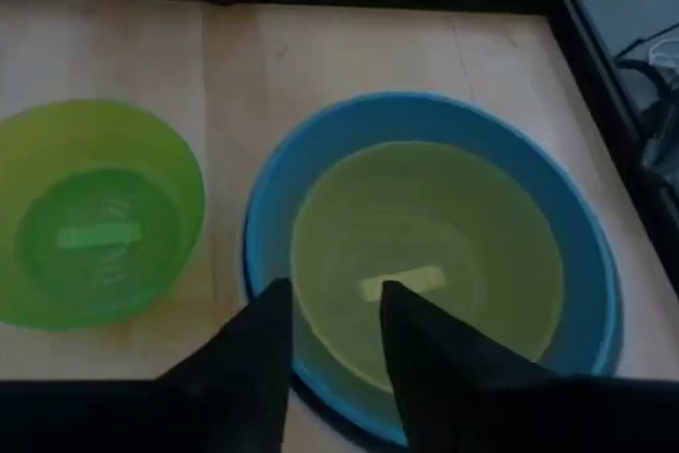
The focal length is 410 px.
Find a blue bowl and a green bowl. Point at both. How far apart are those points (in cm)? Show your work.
Blue bowl: pixel (377, 118), depth ≈ 20.1 cm
Green bowl: pixel (69, 206), depth ≈ 23.8 cm
Difference across the image ≈ 17.7 cm
Depth difference = 23.8 - 20.1 = 3.7 cm
Straight-line distance = √(difference across the image² + depth difference²) = √(17.7² + 3.7²) = 18.1 cm
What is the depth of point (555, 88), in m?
0.335
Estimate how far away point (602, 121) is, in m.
0.319
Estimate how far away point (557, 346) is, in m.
0.168
